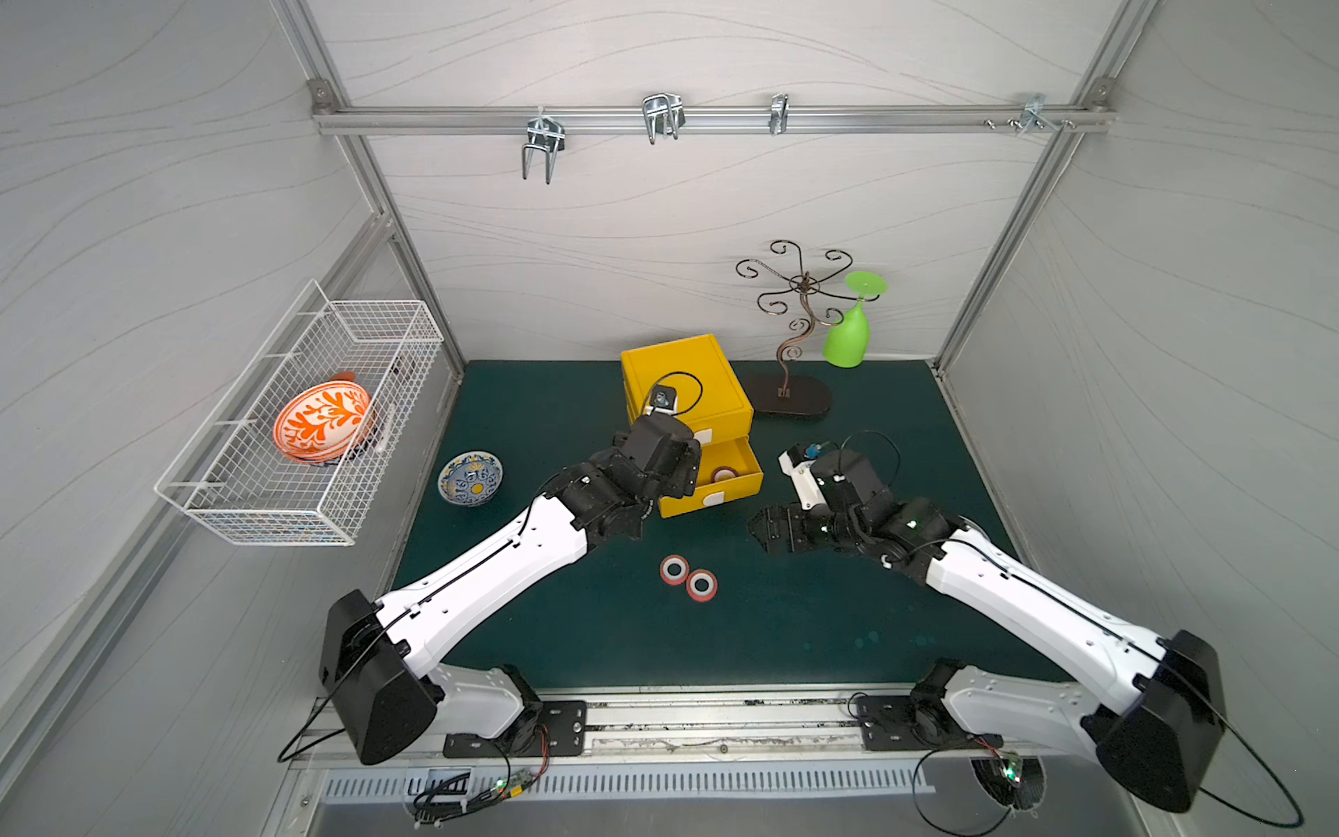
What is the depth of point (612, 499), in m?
0.526
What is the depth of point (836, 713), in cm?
79.4
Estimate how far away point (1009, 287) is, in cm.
104.5
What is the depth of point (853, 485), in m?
0.583
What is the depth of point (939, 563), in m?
0.518
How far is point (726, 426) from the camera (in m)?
0.859
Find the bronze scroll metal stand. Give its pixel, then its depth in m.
(781, 393), 1.154 m
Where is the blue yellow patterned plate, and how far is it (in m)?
(470, 479), 1.016 m
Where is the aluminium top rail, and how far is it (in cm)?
(1093, 121), 80.6 cm
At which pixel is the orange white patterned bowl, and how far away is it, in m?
(322, 422), 0.683 m
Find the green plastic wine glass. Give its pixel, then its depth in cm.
(845, 342), 97.5 cm
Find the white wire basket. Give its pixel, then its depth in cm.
(304, 442), 65.8 cm
